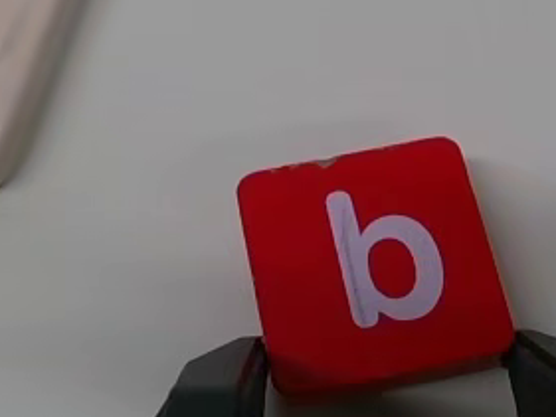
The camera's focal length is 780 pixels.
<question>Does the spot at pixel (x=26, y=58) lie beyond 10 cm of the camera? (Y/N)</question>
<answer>Y.</answer>
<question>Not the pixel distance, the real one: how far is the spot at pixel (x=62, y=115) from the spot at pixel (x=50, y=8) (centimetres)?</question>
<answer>1.9 cm or so.</answer>
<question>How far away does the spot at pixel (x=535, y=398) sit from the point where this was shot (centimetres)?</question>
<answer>The depth is 8.6 cm.</answer>
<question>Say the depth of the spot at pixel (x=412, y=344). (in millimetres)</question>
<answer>Looks like 102 mm.</answer>
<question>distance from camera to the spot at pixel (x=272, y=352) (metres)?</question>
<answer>Roughly 0.103 m from the viewpoint.</answer>
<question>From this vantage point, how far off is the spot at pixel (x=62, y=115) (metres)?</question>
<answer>0.133 m from the camera.</answer>
